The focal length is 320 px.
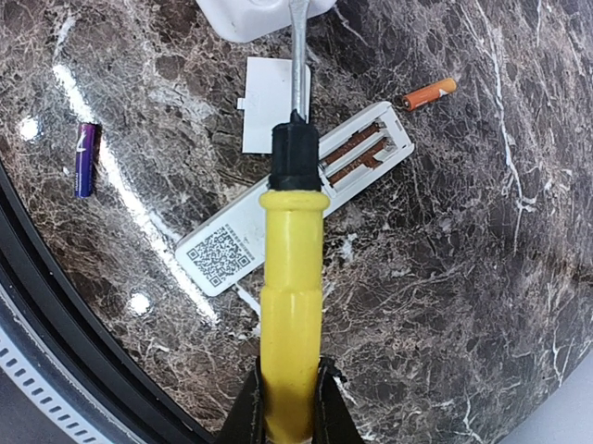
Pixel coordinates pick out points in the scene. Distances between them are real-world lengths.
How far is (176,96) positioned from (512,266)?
303 millimetres

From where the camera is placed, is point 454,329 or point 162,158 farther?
point 454,329

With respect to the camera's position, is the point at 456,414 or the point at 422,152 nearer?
the point at 422,152

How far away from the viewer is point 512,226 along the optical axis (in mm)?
230

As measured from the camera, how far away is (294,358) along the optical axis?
0.080m

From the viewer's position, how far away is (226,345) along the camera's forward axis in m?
0.203

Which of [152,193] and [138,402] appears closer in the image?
[152,193]

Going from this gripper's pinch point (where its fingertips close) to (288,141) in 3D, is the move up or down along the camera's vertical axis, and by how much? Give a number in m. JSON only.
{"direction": "up", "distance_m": 0.073}

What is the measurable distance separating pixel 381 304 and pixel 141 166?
0.185 metres

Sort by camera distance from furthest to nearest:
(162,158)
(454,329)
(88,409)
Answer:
(454,329) > (88,409) > (162,158)

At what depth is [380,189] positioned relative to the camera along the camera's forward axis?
7.77 inches

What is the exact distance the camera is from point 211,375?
0.207m

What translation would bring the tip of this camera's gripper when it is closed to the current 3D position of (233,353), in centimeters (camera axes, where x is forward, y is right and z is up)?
(11.2, -3.8, -3.9)

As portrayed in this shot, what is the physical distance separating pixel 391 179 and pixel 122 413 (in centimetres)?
27.2

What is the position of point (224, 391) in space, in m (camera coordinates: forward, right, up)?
(0.212, -0.047, -0.127)

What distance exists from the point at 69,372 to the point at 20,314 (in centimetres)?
5.7

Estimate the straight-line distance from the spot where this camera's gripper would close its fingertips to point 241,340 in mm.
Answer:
118

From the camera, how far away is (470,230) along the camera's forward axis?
0.220 m

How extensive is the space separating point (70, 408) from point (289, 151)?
27.3cm

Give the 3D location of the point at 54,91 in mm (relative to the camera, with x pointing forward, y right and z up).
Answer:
(145, -142, 80)

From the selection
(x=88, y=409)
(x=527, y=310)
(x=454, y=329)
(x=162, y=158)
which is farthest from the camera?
(x=527, y=310)

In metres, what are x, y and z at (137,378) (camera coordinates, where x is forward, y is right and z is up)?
(0.198, -0.111, -0.116)

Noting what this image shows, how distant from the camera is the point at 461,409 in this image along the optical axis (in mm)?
279

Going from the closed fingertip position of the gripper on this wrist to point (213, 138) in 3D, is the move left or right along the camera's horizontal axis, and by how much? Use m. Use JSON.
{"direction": "left", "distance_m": 0.042}

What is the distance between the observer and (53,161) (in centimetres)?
15.5

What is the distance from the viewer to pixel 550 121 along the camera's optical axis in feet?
0.708

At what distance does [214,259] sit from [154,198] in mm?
51
